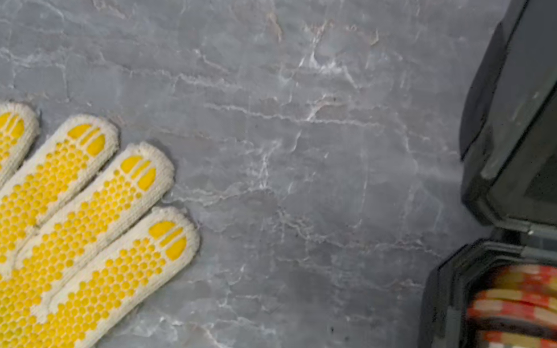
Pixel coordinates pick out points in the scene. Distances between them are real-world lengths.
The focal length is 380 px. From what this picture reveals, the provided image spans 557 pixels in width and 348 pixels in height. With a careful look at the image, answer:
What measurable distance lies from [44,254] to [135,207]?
0.151 ft

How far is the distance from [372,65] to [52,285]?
0.638ft

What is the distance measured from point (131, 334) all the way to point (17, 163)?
4.10 inches

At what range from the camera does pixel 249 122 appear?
21.7 cm

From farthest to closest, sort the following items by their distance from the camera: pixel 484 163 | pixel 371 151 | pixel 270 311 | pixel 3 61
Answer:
pixel 3 61
pixel 371 151
pixel 270 311
pixel 484 163

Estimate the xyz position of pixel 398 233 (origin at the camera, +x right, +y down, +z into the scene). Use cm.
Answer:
(6.2, 2.8, 18.6)

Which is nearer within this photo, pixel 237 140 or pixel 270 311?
pixel 270 311

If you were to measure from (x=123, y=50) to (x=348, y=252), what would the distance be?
0.17m

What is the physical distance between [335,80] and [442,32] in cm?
6.9

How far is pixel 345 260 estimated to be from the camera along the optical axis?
185mm

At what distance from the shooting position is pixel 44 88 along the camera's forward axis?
0.24 meters

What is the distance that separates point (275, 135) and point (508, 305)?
0.449 feet

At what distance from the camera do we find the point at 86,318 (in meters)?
0.18

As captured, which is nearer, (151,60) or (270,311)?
(270,311)

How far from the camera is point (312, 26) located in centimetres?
23.3

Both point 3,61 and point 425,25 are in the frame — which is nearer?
point 425,25

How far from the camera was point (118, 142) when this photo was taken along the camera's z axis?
0.22 m

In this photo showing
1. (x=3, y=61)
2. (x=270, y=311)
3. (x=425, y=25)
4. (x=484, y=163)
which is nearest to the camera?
(x=484, y=163)

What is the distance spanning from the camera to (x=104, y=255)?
190mm

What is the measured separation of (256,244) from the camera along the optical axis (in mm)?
193

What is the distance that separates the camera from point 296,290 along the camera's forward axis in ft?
0.60

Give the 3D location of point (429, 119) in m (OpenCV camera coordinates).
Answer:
(0.083, -0.027, 0.205)

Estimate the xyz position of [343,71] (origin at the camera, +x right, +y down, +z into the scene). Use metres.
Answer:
(0.038, -0.053, 0.221)
